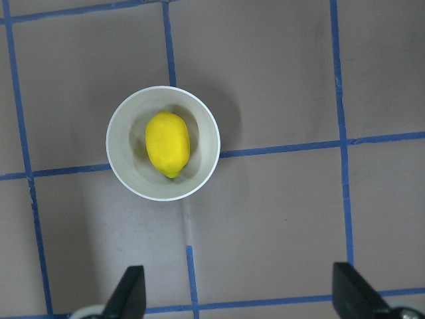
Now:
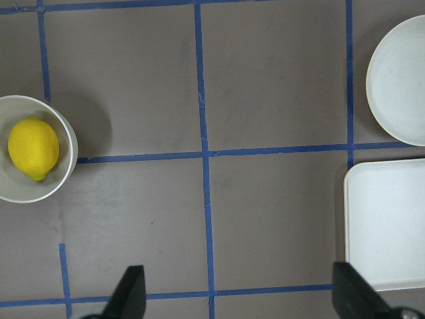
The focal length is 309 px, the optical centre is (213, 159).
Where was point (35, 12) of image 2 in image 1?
[160, 3]
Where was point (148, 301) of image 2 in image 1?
[282, 306]
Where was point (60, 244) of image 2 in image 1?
[188, 247]
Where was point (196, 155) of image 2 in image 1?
[333, 144]
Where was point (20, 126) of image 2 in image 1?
[157, 120]
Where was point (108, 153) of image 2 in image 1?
[238, 147]
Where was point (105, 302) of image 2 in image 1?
[236, 307]
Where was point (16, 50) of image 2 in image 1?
[141, 44]
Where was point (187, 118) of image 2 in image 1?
[323, 105]
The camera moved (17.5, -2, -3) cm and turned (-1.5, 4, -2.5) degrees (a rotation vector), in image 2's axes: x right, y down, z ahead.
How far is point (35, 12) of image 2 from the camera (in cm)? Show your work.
Same point in image 1: (160, 3)
Lens distortion: small
Without the rotation = (160, 3) rotated by (1.5, -4, 2.5) degrees = (144, -12)
Shift in x = 144 − 35 = 109 px
Pixels from centre = 144 − 213 = -69 px
Depth = (focal length × move right − pixels from centre × move ahead) / shift = (309 × 17.5 − (-69) × (-3)) / 109 = (5407.5 − 207) / 109 = 5200.5 / 109 = 47.7 cm
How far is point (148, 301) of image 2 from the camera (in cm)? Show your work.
Same point in image 1: (282, 306)
Lens distortion: small
Without the rotation = (282, 306) rotated by (1.5, -4, 2.5) degrees = (253, 297)
Shift in x = 253 − 148 = 105 px
Pixels from centre = 253 − 213 = 40 px
Depth = (focal length × move right − pixels from centre × move ahead) / shift = (309 × 17.5 − 40 × (-3)) / 105 = (5407.5 − (-120)) / 105 = 5527.5 / 105 = 52.6 cm
